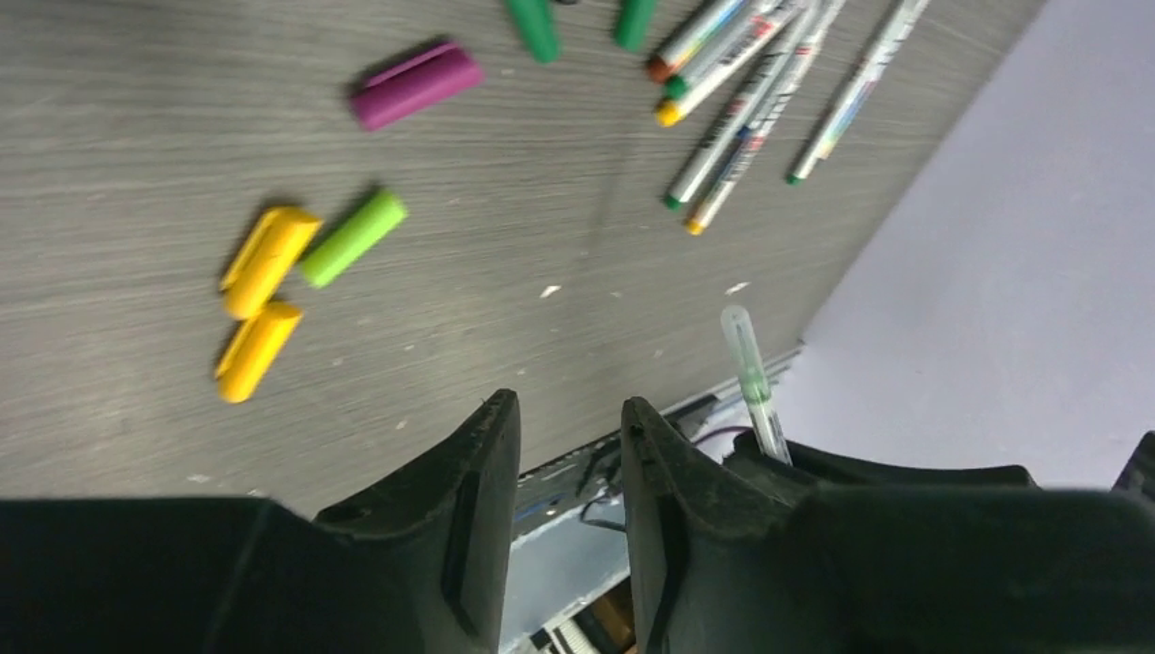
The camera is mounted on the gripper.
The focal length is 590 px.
- Jaw opening for the yellow cap located at 266,330?
- 1.4 centimetres.
- What is the depth value of the pen located at 812,150?
- 39.7 centimetres.
- From the camera, how far is the yellow cap located at 266,330?
- 20.4 centimetres.
